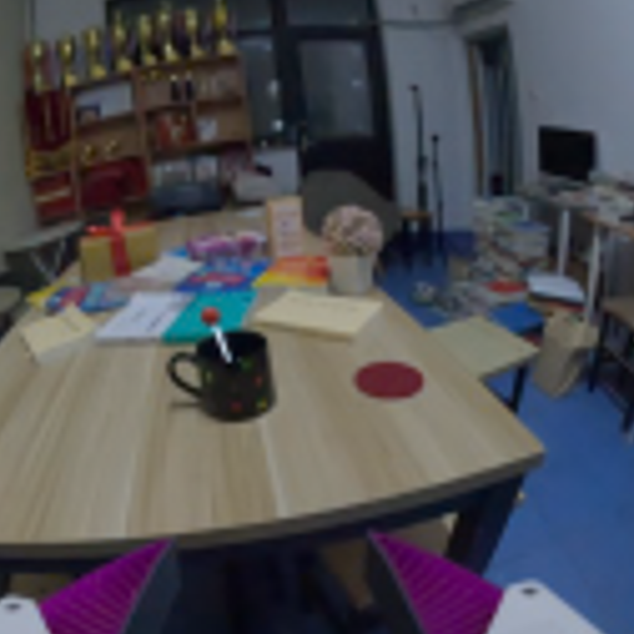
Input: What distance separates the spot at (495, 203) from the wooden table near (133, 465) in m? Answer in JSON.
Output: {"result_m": 2.48}
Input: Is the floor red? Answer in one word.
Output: No
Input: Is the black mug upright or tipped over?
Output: upright
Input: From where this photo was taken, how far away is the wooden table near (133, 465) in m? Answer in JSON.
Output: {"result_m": 0.43}
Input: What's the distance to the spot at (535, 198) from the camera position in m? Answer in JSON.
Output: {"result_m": 2.50}
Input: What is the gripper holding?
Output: The gripper isn't holding anything.
